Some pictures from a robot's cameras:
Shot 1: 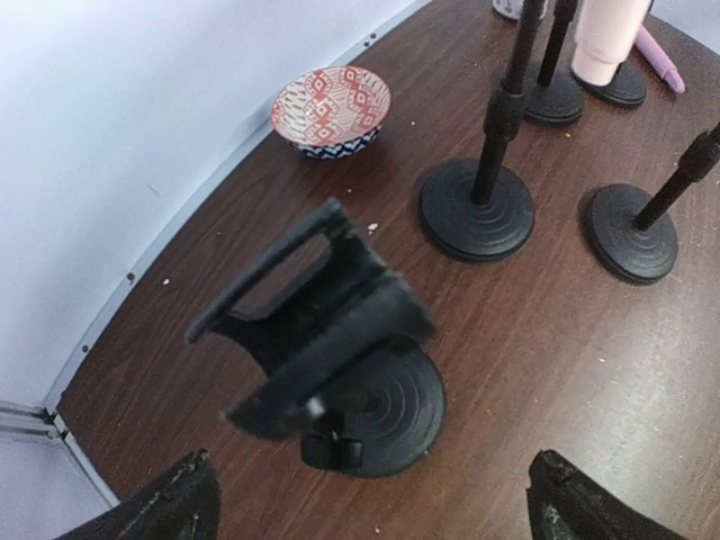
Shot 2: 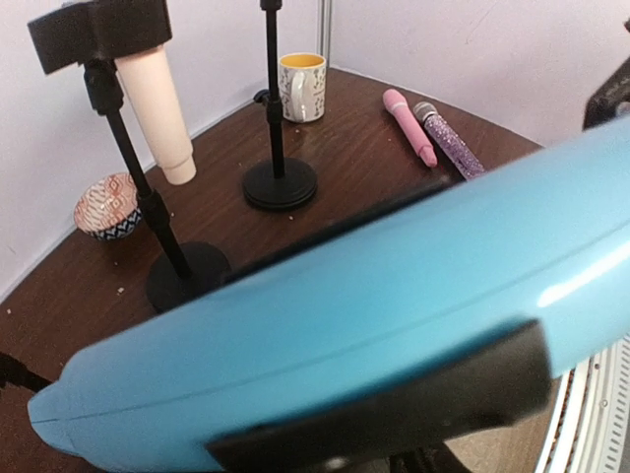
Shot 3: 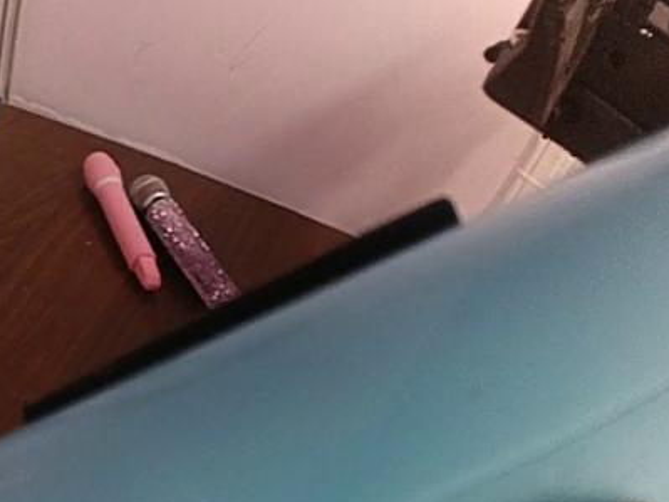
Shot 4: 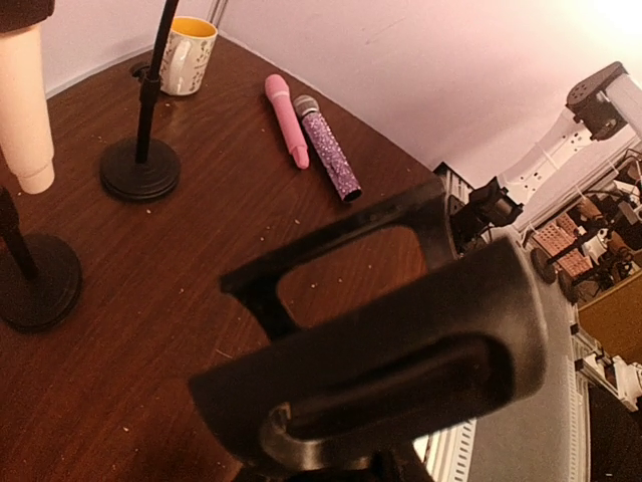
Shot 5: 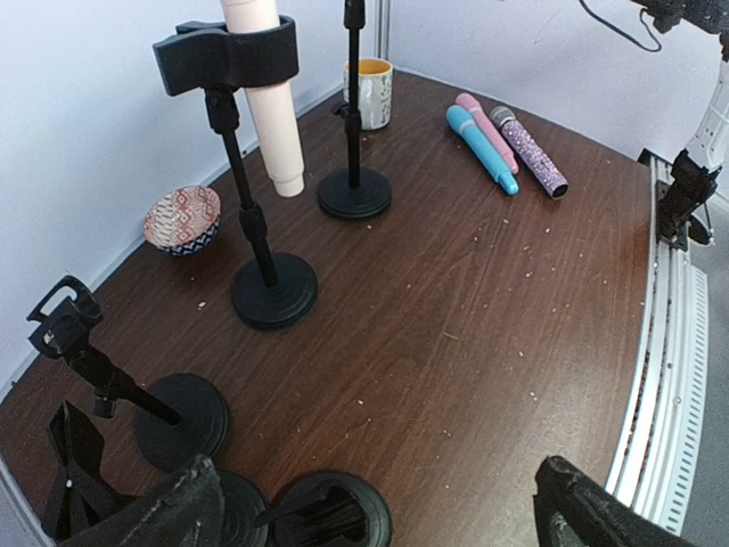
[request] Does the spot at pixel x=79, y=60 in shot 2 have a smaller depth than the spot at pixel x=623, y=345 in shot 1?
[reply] Yep
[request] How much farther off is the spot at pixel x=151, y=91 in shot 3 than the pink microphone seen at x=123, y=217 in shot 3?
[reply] 0.212 meters
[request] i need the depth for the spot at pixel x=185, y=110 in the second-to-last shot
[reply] 0.492 meters
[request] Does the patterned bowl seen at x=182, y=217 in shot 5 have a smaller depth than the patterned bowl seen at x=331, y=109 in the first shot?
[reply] Nope
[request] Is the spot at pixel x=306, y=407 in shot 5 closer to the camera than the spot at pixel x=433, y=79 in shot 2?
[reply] Yep
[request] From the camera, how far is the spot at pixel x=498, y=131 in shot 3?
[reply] 0.805 meters
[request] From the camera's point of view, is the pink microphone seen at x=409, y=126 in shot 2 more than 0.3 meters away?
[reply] Yep
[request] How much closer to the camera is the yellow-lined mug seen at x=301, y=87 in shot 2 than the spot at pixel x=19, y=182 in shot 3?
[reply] 0.117 meters
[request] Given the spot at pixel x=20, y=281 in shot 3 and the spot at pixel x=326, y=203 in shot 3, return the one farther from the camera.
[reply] The spot at pixel x=326, y=203 in shot 3
